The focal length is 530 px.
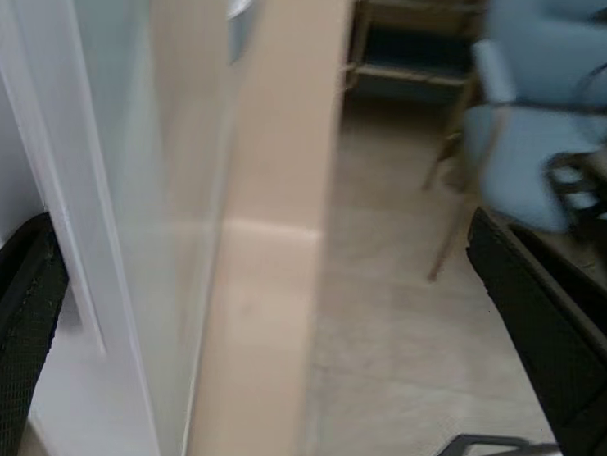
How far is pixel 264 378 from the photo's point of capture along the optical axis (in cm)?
34.9

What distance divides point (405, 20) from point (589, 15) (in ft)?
2.542

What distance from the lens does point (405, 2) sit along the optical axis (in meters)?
2.158

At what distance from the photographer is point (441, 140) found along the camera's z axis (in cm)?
229.5

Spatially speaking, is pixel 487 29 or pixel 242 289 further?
pixel 487 29

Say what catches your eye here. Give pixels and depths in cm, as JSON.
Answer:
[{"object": "blue chair", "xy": [539, 108], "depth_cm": 172.1}]

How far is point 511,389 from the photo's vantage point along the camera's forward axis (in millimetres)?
1499

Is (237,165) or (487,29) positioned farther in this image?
(487,29)

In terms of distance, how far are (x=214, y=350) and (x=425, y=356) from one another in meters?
1.254

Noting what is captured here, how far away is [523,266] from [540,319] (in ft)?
0.036

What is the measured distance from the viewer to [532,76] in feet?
5.449

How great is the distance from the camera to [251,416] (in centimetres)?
32.8

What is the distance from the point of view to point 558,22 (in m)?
1.579

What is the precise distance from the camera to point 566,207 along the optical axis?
2.259 feet

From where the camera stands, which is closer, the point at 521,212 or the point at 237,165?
the point at 237,165

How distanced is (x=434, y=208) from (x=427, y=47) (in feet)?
2.214

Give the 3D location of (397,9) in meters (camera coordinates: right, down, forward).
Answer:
(0.352, -0.852, 2.179)

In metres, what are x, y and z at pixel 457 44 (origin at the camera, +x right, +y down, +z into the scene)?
(0.594, -0.726, 2.245)
